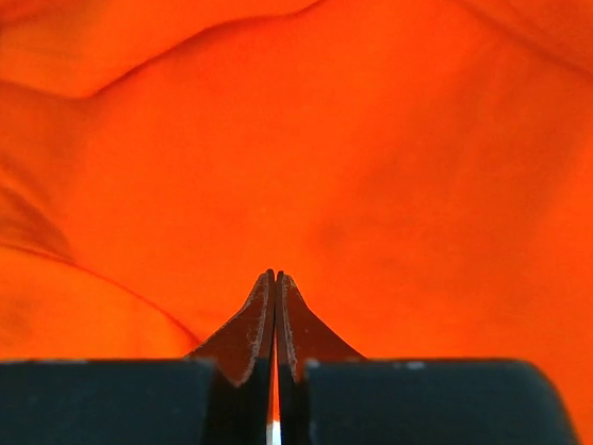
- Distance between the surface at (x=494, y=443) and the surface at (x=258, y=136) please
- around 15.7 cm
- So how far away from us is the surface at (x=483, y=70) in this picture?
- around 16.5 cm
- How far away does the surface at (x=435, y=228) sit from the point where this was shot?
- around 17.8 cm
- Which one is closer to the lens, the surface at (x=494, y=443) or the surface at (x=163, y=296), in this image?
- the surface at (x=494, y=443)
- Estimate depth: the surface at (x=525, y=205).
- around 17.4 cm
- So how far away from us is the surface at (x=161, y=234) in this picture?
- around 18.6 cm
- What's the distance from my viewpoint to the surface at (x=258, y=136)?
- around 17.5 cm
